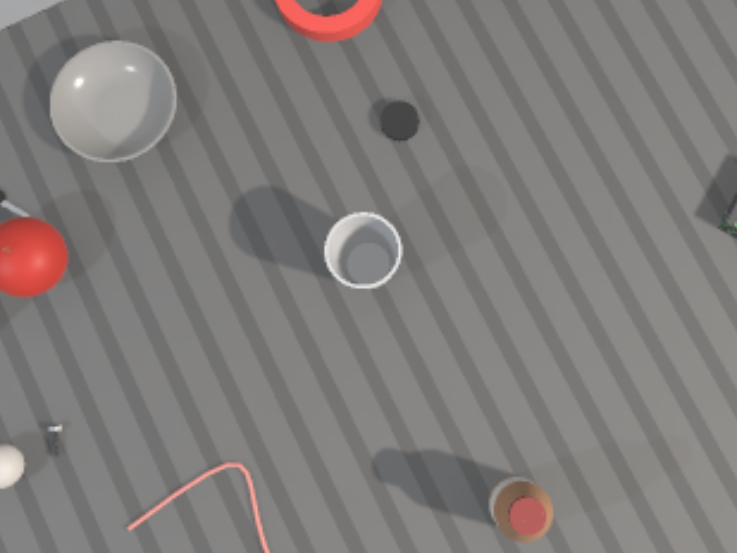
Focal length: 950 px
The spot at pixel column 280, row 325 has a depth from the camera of 36.0 in.
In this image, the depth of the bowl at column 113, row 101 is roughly 37.4 in.
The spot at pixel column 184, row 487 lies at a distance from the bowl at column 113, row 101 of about 15.1 in.
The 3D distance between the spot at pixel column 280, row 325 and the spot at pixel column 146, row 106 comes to 10.1 in.
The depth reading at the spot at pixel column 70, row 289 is 36.6 in.
